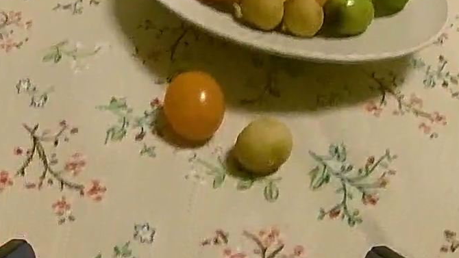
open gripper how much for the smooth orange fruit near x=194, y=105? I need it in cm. around 3.1 cm
